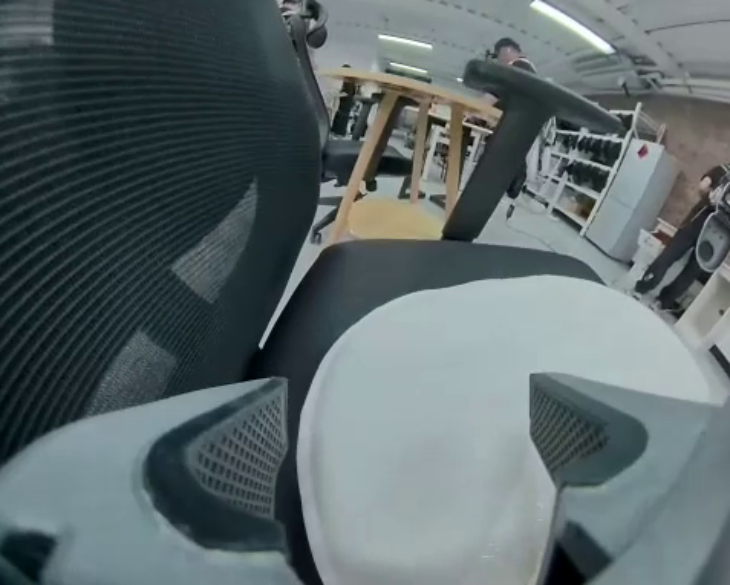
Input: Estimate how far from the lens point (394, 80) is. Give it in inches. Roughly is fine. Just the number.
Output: 12
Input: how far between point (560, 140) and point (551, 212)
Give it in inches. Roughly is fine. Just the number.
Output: 56
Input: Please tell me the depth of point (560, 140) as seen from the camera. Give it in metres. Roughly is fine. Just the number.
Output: 2.55
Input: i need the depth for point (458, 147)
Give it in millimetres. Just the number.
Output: 523
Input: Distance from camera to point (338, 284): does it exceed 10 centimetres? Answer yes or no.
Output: Yes
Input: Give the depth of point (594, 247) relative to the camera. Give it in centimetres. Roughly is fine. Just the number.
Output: 197
